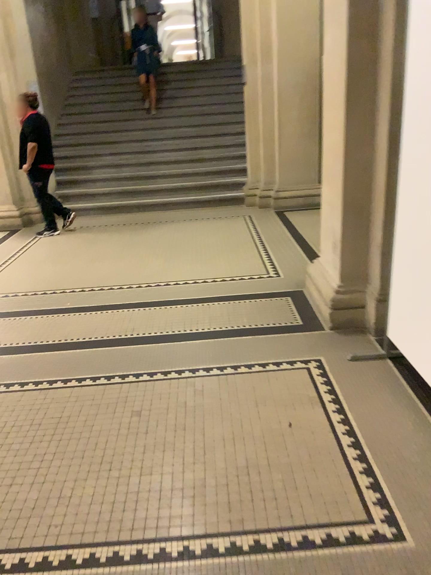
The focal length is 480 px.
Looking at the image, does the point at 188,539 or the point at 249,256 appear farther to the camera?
the point at 249,256

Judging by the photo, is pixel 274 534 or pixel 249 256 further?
pixel 249 256

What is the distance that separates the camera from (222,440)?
212cm

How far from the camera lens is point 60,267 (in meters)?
4.47

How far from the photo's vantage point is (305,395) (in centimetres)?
239

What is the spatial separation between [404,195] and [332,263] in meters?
0.98

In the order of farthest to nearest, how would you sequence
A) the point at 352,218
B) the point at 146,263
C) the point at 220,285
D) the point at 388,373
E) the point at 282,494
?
1. the point at 146,263
2. the point at 220,285
3. the point at 352,218
4. the point at 388,373
5. the point at 282,494

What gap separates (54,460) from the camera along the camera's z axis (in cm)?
206

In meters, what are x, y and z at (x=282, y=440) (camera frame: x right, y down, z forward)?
(0.30, 0.69, 2.09)

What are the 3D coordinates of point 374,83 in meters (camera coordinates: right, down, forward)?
(0.87, -1.08, 2.61)

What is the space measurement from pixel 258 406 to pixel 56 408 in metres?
1.01

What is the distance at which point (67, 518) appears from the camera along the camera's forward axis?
1.77 m

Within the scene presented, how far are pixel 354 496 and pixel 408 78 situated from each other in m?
1.73

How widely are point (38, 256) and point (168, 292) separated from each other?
71.1 inches

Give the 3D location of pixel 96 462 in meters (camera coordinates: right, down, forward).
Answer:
(-0.50, 0.77, 2.04)

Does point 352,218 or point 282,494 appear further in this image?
point 352,218

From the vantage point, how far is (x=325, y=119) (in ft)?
9.40

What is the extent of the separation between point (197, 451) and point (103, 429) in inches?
19.1

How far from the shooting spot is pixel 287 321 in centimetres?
319

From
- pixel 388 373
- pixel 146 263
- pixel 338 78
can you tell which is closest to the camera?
pixel 388 373

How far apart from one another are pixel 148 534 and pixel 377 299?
1862 mm

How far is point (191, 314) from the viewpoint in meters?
3.38

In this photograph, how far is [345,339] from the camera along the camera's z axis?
290 cm
